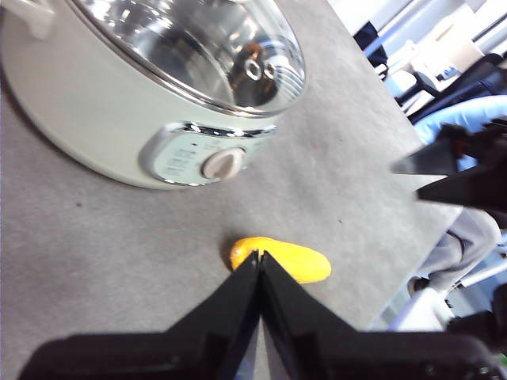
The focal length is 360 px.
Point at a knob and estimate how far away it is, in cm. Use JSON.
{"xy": [223, 165], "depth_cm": 30.4}
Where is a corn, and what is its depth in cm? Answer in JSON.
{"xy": [303, 263], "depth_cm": 38.2}
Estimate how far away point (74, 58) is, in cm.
24.0
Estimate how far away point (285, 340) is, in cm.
7.9
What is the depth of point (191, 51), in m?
0.42
